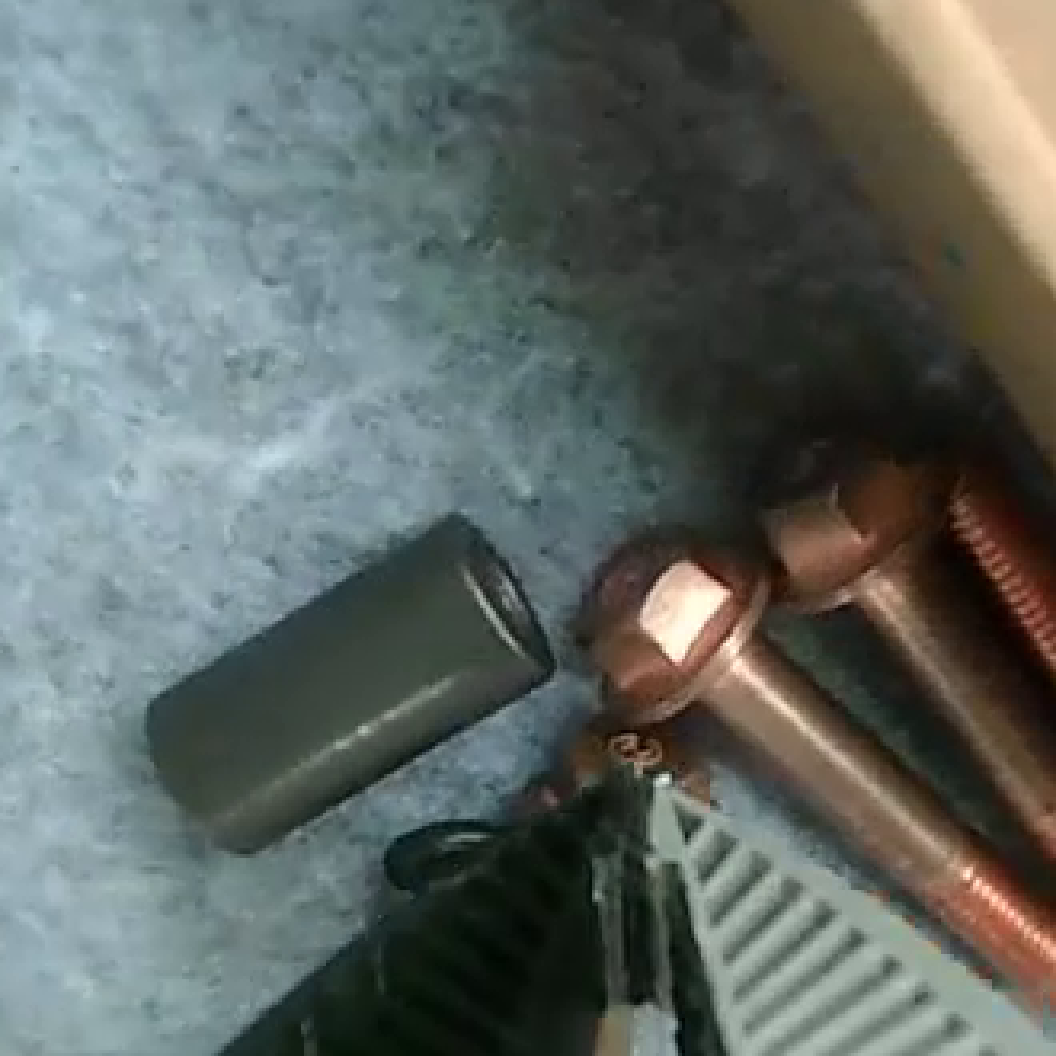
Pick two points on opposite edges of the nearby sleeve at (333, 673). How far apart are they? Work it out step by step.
True size ≈ 1.7 cm
Edge pixels: (297, 610), (392, 773)
Size in the image = √((392 − 297)² + (773 − 610)²) = 189 px
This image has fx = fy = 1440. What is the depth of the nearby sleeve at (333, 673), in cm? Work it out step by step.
Depth = focal length × true size / size in the image = 1440 × 1.7 / 189 = 13.0 cm
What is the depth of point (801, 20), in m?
0.101
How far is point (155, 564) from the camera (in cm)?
13.9
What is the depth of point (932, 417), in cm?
14.5
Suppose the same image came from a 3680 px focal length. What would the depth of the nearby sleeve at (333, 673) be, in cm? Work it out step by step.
Depth = focal length × true size / size in the image = 3680 × 1.7 / 189 = 33.1 cm
